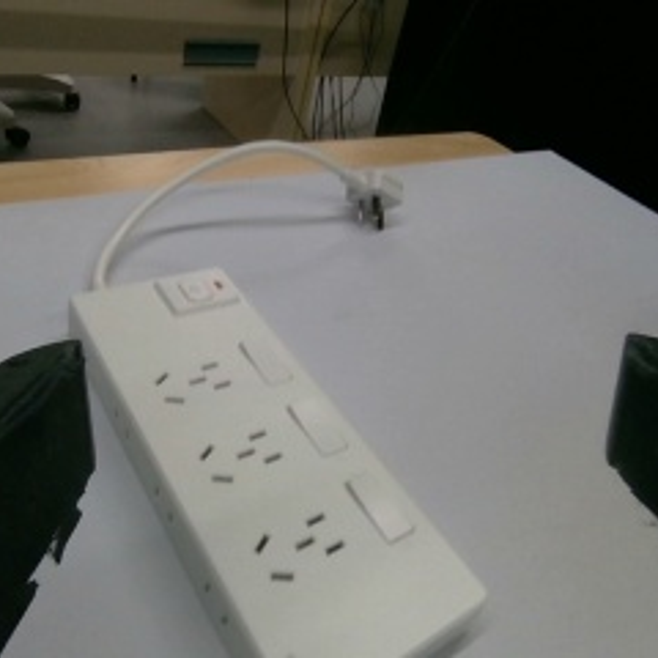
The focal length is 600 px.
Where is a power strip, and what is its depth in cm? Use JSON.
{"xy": [330, 577], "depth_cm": 20.8}
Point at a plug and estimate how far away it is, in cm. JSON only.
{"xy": [374, 193], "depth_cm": 44.1}
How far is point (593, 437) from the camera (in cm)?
32.5
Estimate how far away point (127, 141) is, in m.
1.90
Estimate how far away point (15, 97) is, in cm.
198.3
